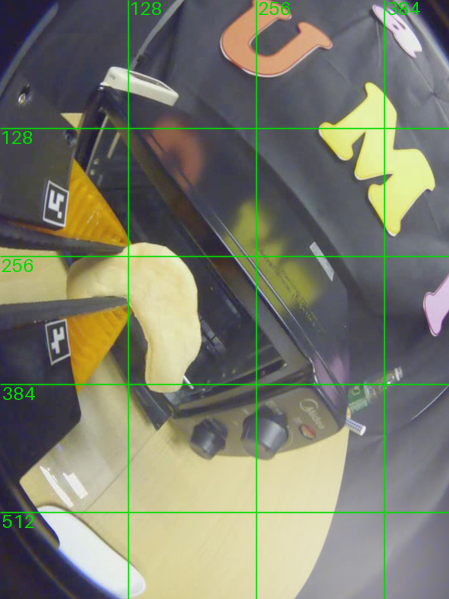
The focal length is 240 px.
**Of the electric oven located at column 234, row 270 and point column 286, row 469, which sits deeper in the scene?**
Point column 286, row 469.

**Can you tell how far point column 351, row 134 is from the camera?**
Approximately 16.5 inches.

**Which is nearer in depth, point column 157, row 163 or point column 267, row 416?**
Point column 157, row 163.

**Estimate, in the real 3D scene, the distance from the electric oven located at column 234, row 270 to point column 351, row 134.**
Approximately 24.7 inches.

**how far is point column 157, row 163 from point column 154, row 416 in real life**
Approximately 9.4 inches.

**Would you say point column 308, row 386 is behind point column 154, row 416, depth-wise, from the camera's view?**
No.

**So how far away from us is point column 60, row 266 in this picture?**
Approximately 8.8 inches.

